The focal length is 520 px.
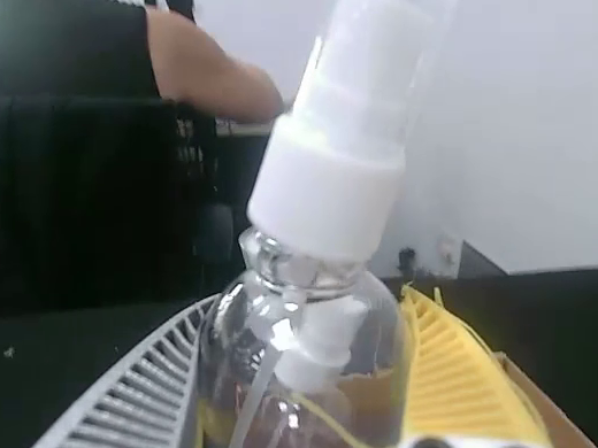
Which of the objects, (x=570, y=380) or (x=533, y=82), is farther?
(x=533, y=82)

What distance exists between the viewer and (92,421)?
85mm

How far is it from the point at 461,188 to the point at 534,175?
0.30m

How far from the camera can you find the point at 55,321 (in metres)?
0.46

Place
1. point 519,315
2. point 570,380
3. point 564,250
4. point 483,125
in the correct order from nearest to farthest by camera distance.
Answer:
point 570,380, point 519,315, point 564,250, point 483,125

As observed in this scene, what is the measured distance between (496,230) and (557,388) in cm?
93.1

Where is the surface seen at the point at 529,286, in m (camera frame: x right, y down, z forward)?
(0.234, 0.063, 0.533)

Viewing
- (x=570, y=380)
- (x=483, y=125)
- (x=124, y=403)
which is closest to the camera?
(x=124, y=403)

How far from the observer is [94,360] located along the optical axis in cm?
40.1

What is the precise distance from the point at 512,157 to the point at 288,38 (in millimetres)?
920

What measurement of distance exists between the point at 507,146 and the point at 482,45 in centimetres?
27.7

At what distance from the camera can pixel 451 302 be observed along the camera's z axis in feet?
1.64

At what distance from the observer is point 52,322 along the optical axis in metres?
0.45

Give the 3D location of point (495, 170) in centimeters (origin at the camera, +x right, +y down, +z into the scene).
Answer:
(47.1, -12.8, 125.2)

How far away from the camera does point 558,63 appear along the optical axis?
103.0 centimetres

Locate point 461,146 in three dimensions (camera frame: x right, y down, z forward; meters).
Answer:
(0.435, -0.207, 1.391)

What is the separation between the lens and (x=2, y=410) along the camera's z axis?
0.34m

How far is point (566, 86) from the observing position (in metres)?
1.01

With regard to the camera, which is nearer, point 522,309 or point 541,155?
point 522,309

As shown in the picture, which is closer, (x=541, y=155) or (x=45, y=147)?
(x=45, y=147)

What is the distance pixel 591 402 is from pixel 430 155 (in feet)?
4.14

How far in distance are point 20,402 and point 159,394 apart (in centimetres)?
31.8

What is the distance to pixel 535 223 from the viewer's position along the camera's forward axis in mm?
1115
